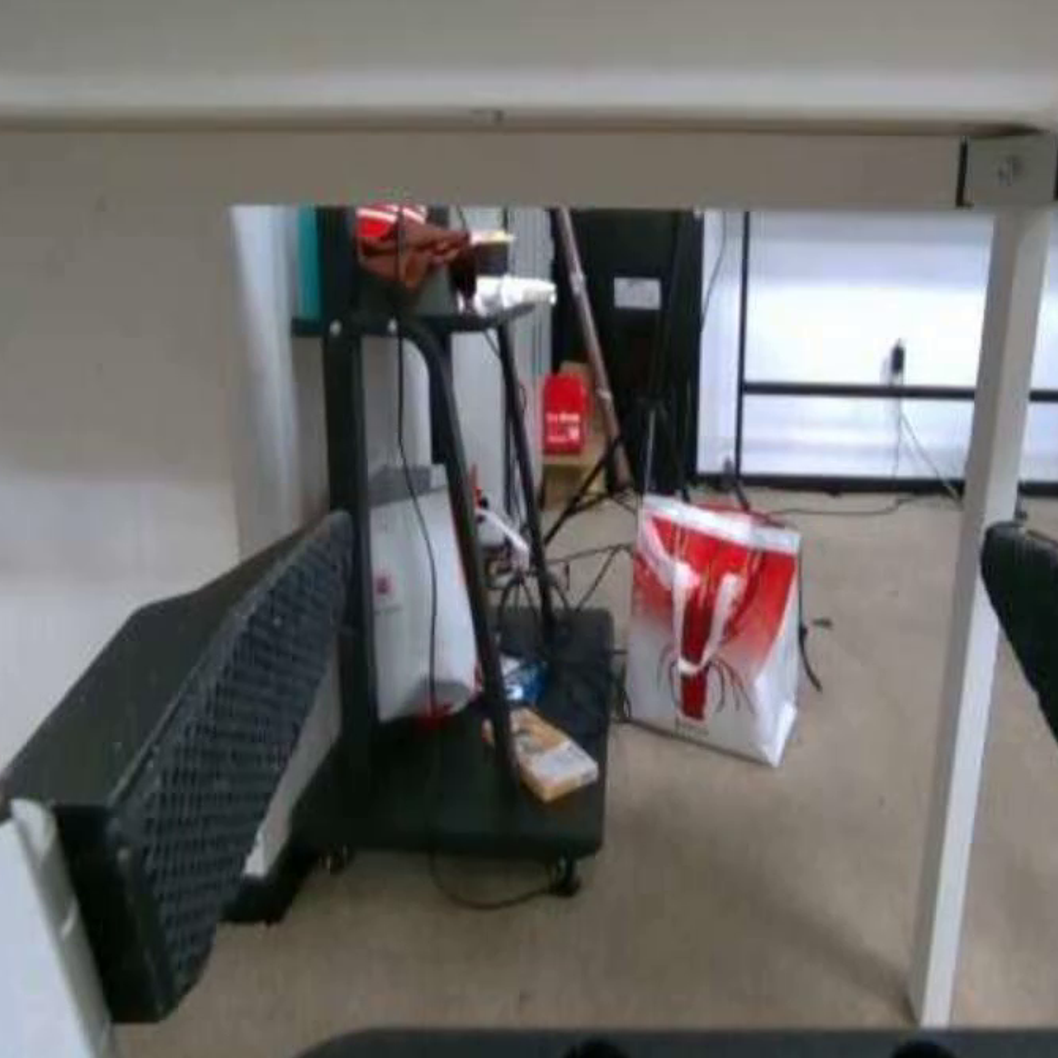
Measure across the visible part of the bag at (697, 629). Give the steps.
True span: about 29.1 cm
Opposite edges: (630, 625), (796, 636)
Span in the image = sqrt((796 - 630)^2 + (636 - 625)^2) = 166 px
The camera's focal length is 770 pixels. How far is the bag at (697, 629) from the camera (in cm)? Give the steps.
Depth = focal length * true span / span in the image = 770 * 29.1 / 166 = 135.0 cm
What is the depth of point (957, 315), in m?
2.85
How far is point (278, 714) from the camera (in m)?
0.10
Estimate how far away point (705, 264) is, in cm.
283.7
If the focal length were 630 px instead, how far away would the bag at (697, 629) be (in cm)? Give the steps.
Depth = focal length * true span / span in the image = 630 * 29.1 / 166 = 110.4 cm
